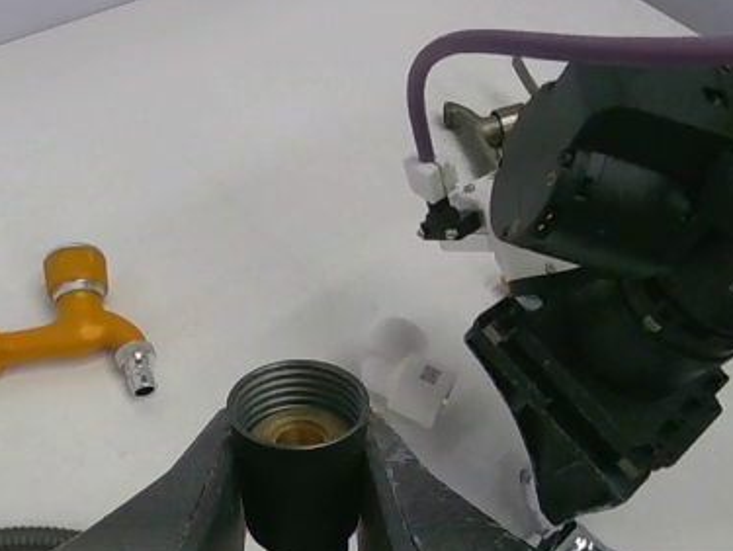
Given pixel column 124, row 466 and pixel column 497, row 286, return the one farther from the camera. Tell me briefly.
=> Pixel column 497, row 286 is deeper.
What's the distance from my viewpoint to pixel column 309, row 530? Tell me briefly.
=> The depth is 12.2 centimetres.
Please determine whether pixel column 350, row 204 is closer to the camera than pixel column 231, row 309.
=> No
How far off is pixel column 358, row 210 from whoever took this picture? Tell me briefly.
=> The camera is 56.5 centimetres from pixel column 358, row 210.
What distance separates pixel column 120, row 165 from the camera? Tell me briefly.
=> 56.4 centimetres from the camera.
